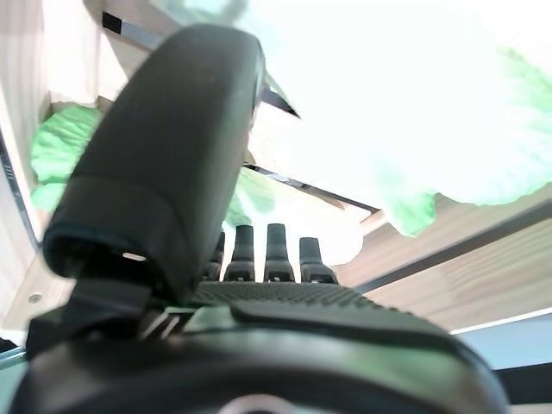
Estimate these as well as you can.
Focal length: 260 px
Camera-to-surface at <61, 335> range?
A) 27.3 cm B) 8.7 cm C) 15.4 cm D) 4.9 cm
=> D)
